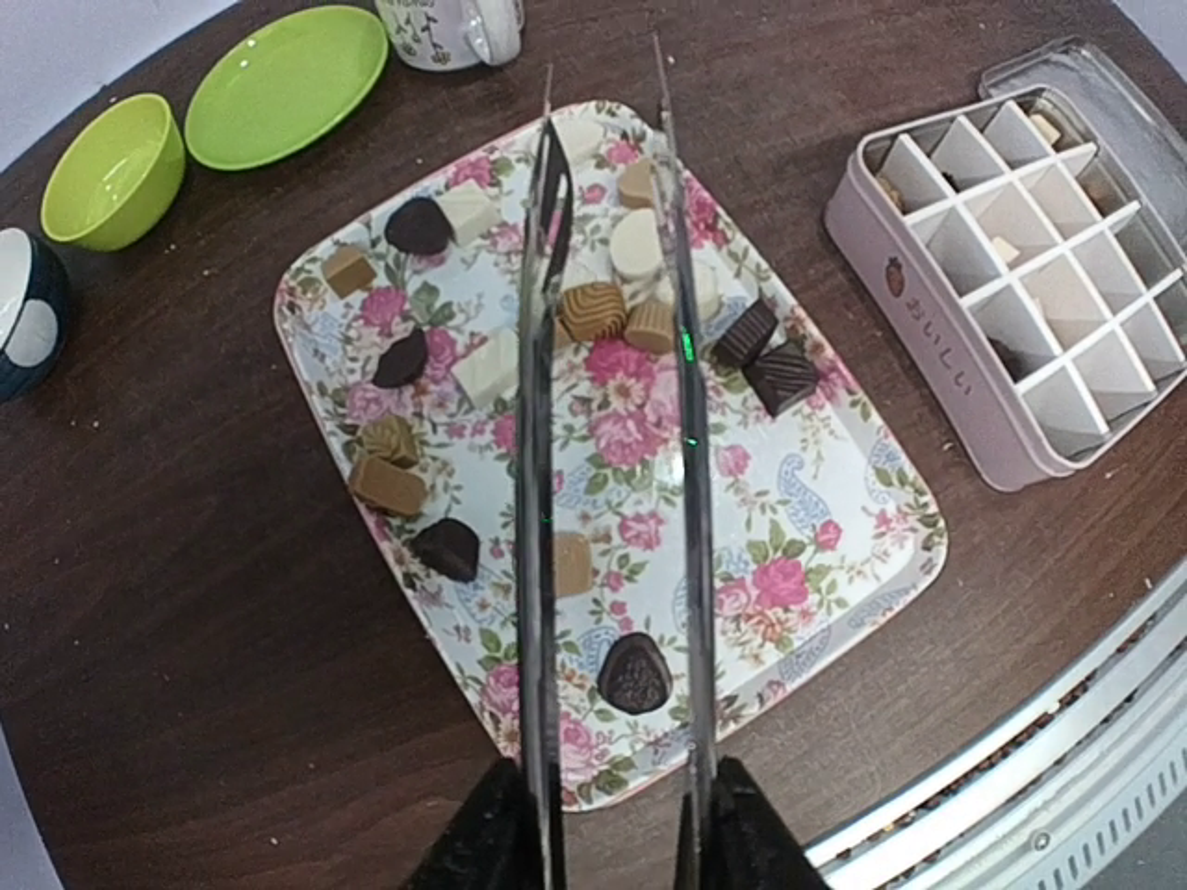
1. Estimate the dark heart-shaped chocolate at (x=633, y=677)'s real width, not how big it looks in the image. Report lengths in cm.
2.9 cm
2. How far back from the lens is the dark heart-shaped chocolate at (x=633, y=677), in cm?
23.8 cm
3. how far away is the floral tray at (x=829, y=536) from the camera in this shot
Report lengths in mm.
263 mm
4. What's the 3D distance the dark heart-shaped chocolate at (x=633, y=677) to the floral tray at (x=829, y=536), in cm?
10.6 cm
